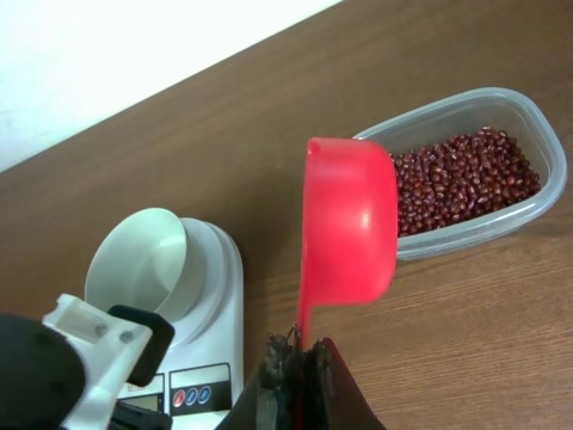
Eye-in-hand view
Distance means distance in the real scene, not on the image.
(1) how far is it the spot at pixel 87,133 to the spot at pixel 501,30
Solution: 65.9 cm
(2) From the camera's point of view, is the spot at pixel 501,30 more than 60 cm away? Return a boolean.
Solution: false
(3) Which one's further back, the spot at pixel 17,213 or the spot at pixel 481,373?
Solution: the spot at pixel 17,213
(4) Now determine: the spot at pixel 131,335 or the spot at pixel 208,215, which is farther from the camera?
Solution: the spot at pixel 208,215
